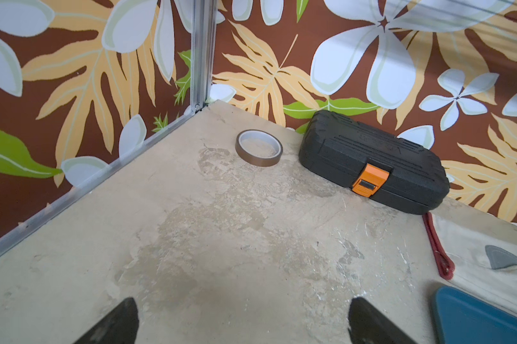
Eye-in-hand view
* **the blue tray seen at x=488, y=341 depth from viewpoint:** 9.8 inches
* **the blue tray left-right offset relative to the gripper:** right 11.2 inches
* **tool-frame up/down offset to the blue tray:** down 6.8 inches
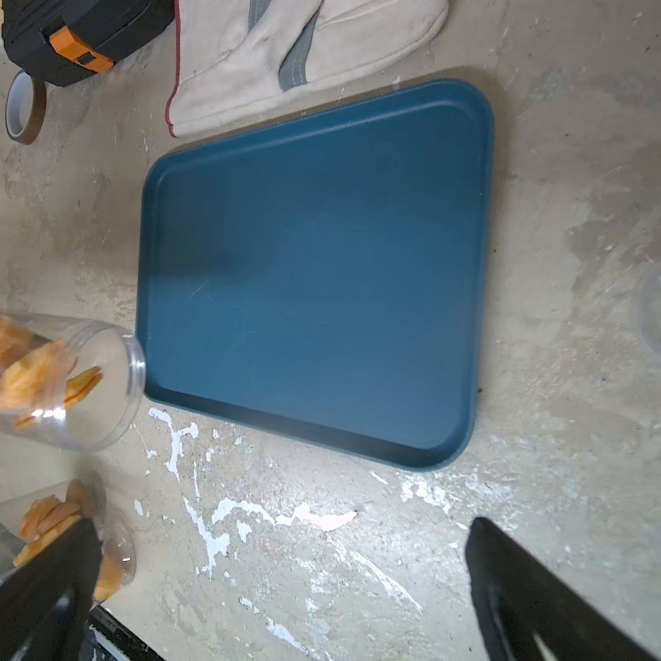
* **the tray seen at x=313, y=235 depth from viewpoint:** 10.9 inches
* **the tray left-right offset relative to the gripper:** right 0.9 inches
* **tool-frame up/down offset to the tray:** up 0.9 inches
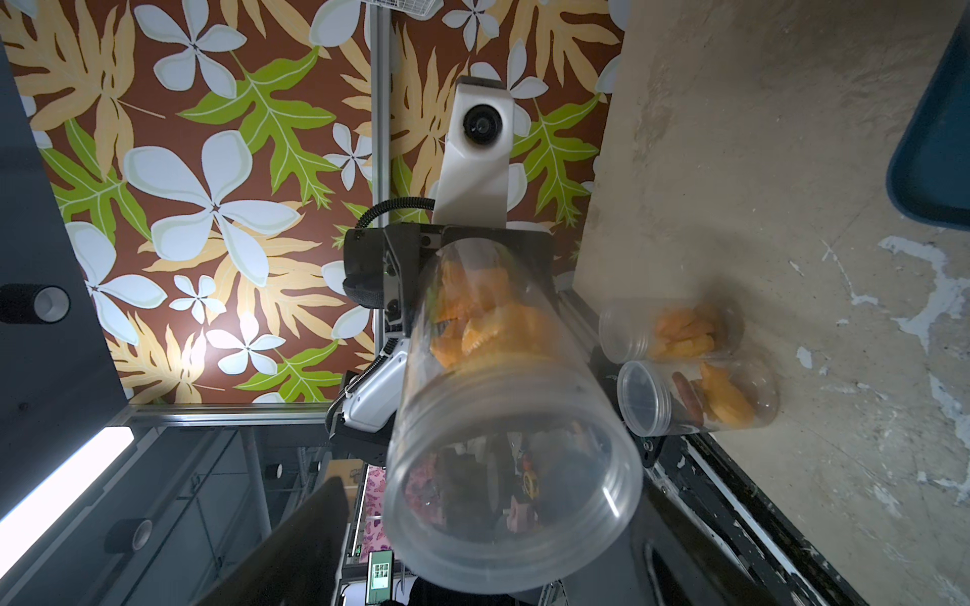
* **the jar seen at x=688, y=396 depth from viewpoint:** 12.4 inches
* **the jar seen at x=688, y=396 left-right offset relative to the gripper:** right 7.4 inches
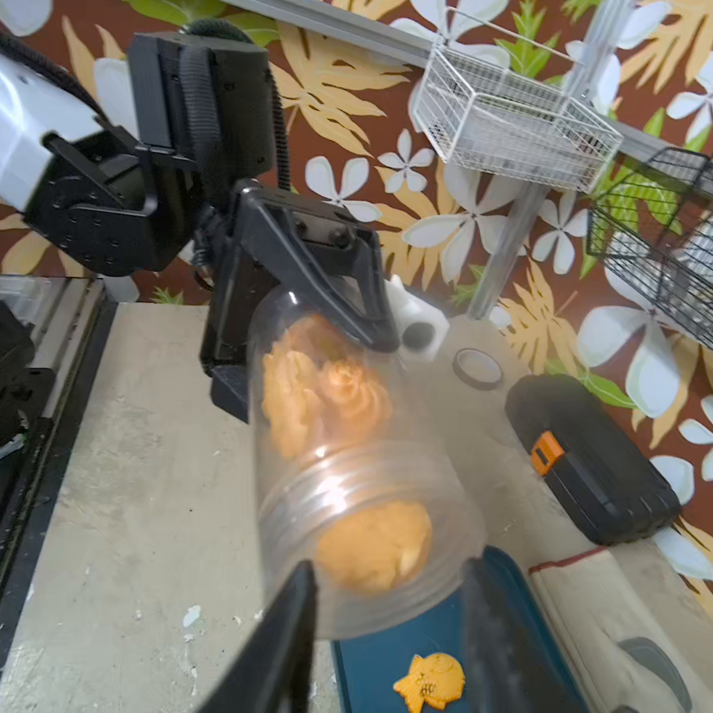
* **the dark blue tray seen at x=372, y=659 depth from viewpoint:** 14.2 inches
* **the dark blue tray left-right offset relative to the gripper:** left 0.6 inches
